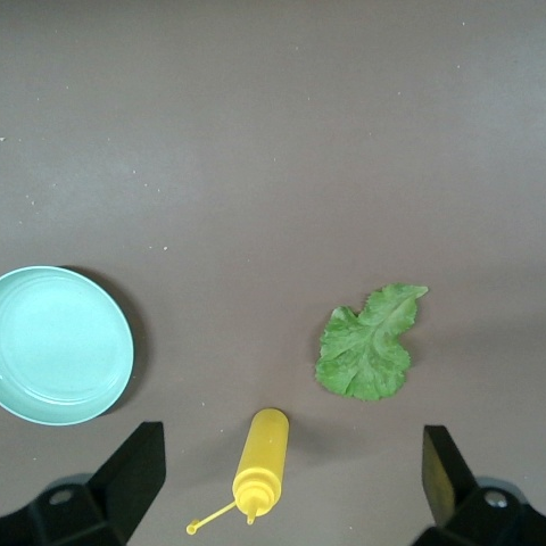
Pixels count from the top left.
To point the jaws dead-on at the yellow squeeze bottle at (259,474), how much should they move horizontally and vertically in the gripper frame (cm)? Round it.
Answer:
5 centimetres left, 16 centimetres down.
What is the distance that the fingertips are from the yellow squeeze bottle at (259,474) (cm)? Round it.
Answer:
Approximately 30 centimetres.
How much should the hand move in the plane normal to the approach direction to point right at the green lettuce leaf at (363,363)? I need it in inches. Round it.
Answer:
2 inches right, 4 inches down.
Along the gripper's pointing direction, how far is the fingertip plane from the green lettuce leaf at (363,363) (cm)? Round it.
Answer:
Approximately 37 centimetres.
